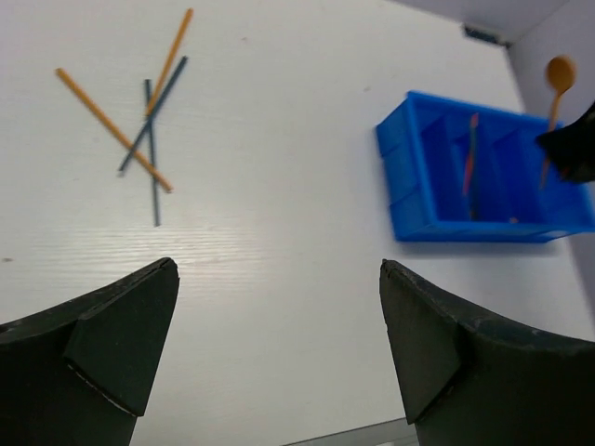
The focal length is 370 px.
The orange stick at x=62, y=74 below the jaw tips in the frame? No.
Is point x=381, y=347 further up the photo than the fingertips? No.
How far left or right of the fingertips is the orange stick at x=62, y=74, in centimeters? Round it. Left by 26 centimeters.
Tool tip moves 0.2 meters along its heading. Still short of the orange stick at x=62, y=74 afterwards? Yes.
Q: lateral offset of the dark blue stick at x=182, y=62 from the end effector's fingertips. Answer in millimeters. Left by 138 millimeters.
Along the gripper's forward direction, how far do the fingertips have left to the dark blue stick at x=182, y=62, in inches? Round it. 15 inches.
